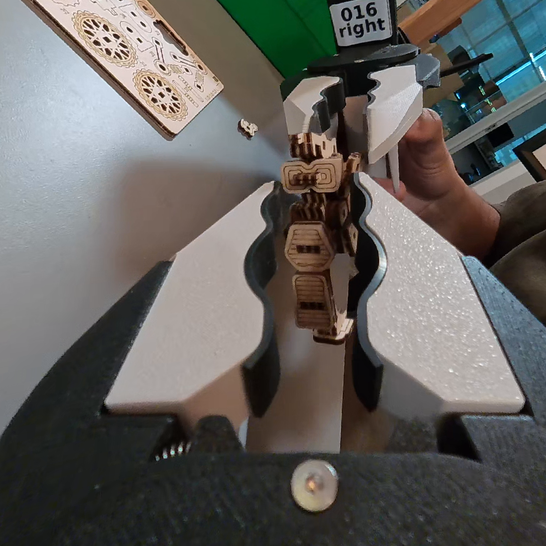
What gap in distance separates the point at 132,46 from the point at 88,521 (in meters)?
0.235

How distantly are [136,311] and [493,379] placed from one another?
6.9 cm

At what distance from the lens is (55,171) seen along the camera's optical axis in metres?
0.156

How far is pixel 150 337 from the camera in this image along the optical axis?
3.16 inches

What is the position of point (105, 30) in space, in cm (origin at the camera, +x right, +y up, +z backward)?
(-8.9, 13.1, -20.6)

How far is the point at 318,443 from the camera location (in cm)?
20.1

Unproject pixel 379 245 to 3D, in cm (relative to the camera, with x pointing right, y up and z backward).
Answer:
(2.7, 0.8, -9.7)

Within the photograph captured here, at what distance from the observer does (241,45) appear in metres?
0.339

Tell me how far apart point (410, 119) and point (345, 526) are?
165 millimetres

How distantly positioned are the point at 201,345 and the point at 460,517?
4.9 cm

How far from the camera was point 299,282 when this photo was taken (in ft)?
0.470

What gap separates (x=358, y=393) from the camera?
255 mm

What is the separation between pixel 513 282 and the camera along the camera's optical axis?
0.940ft

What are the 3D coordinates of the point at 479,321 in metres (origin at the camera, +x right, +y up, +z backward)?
(0.042, -0.009, -0.076)

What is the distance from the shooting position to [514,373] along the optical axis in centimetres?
6.7

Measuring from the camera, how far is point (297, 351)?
21.8 centimetres
